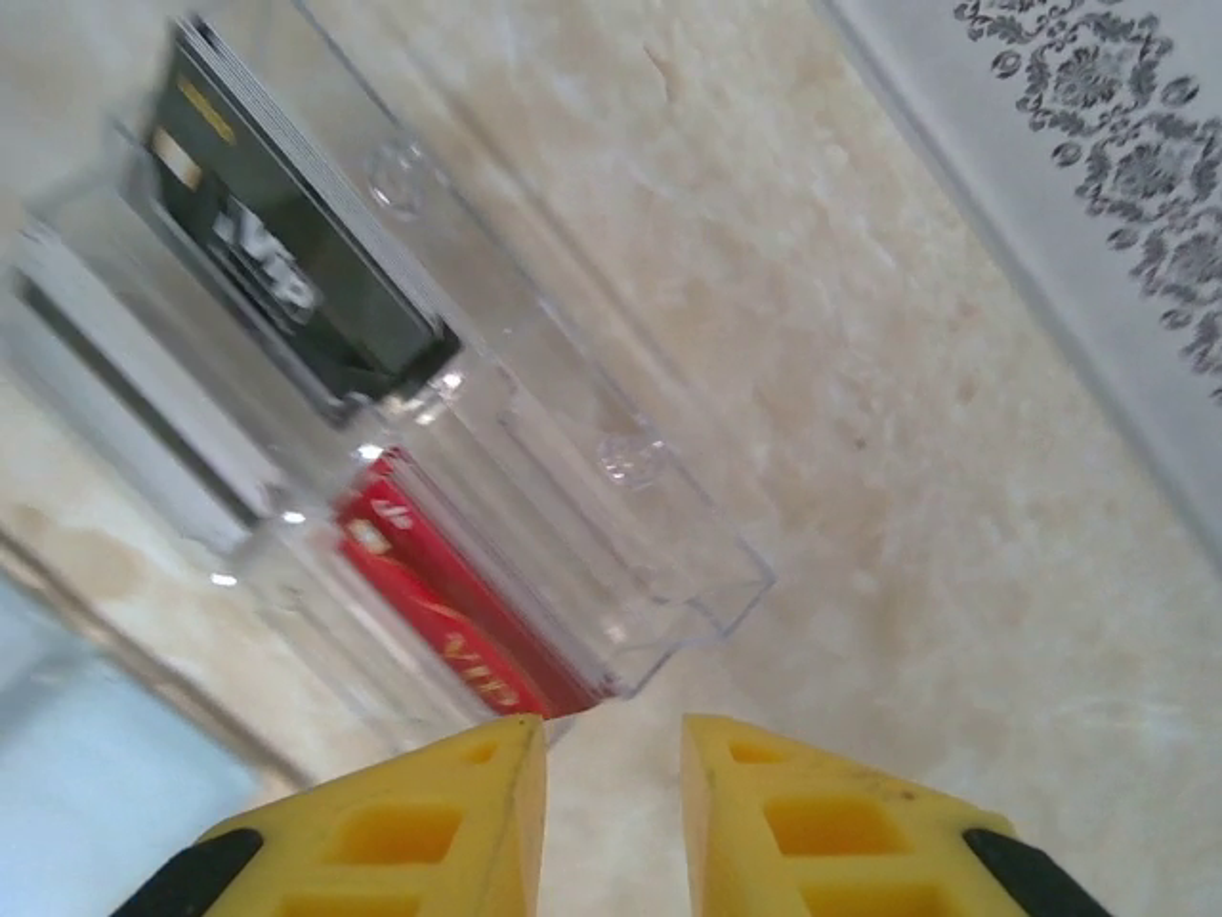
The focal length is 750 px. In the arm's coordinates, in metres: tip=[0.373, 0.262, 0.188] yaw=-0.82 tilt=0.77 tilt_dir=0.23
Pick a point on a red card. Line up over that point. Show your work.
Red card: at (449, 612)
Spot straight below the gripper: (381, 669)
Gap right in the image ≈ 0.010 m
Gap up in the image ≈ 0.018 m
Image right, in the arm's axes = (cos(yaw), sin(yaw)) = (cos(-0.82), sin(-0.82)) = (0.682, -0.731)
Image up, in the arm's axes = (-sin(yaw), cos(yaw)) = (0.731, 0.682)
Move = gap right × image right + gap up × image up = 0.010 × (0.682, -0.731) + 0.018 × (0.731, 0.682) = (0.020, 0.005) m
New position = tip + move = (0.373, 0.262) + (0.020, 0.005) = (0.393, 0.267) m
Length of the move = √(0.020² + 0.005²) = 0.021 m
Lined up before moving (within 0.02 m)? 0.021 ≥ 0.02, so no
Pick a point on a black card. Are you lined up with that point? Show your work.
Black card: at (287, 249)
Spot straight below the gripper: (381, 669)
Gap right in the image ≈ -0.041 m
Gap up in the image ≈ 0.105 m
Image right, in the arm's axes = (cos(yaw), sin(yaw)) = (cos(-0.82), sin(-0.82)) = (0.682, -0.731)
Image up, in the arm's axes = (-sin(yaw), cos(yaw)) = (0.731, 0.682)
Move = gap right × image right + gap up × image up = -0.041 × (0.682, -0.731) + 0.105 × (0.731, 0.682) = (0.049, 0.102) m
New position = tip + move = (0.373, 0.262) + (0.049, 0.102) = (0.422, 0.364) m
Length of the move = √(0.049² + 0.102²) = 0.113 m
Lined up (within 0.02 m)? 0.113 ≥ 0.02, so no
